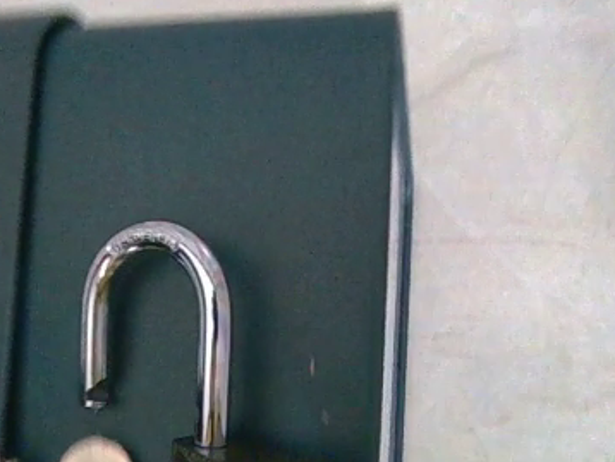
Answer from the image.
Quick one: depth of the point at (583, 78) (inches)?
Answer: ~8.7 in.
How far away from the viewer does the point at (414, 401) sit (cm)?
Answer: ~21.4 cm.
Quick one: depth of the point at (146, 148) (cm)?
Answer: ~11.1 cm.
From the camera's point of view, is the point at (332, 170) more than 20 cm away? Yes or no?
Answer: No.
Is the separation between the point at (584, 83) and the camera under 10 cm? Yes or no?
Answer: No.
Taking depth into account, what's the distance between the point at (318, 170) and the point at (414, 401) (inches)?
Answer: ~5.1 in.
